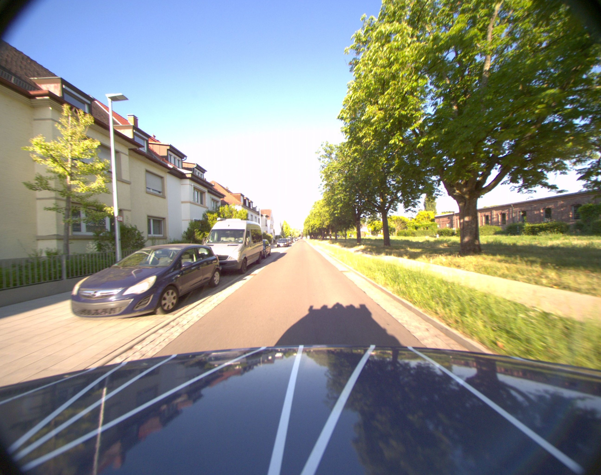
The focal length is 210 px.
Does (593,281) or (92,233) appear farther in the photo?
(92,233)

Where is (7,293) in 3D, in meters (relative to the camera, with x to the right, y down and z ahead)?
(-7.25, 1.32, 5.21)

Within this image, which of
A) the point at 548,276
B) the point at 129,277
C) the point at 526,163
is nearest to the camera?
the point at 129,277

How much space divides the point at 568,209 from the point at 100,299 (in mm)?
59598

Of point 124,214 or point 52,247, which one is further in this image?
point 124,214

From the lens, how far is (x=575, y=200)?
3534cm

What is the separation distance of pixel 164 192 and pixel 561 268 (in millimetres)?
20689

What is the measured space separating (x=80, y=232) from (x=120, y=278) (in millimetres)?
7735

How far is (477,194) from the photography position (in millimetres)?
9499

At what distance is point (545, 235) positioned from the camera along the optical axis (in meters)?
23.6

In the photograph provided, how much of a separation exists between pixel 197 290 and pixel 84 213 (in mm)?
5800

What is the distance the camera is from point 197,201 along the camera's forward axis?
2007cm

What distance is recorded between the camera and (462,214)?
1022 centimetres

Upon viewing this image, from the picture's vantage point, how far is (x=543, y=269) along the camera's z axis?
6.30m

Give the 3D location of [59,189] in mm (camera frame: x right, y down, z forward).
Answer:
(-9544, -1976, 8321)

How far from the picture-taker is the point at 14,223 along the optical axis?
7510 millimetres

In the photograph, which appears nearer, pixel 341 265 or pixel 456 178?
pixel 456 178

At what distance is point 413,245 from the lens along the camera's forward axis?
1872 centimetres

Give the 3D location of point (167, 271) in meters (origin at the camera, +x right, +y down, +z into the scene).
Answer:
(-3.06, 0.73, 4.82)

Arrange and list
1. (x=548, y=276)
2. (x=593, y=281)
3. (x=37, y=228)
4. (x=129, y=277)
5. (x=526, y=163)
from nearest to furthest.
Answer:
(x=129, y=277) → (x=593, y=281) → (x=548, y=276) → (x=37, y=228) → (x=526, y=163)

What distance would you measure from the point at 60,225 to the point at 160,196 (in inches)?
340

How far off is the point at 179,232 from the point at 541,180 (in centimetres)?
2350

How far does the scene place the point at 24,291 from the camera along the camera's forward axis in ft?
18.5
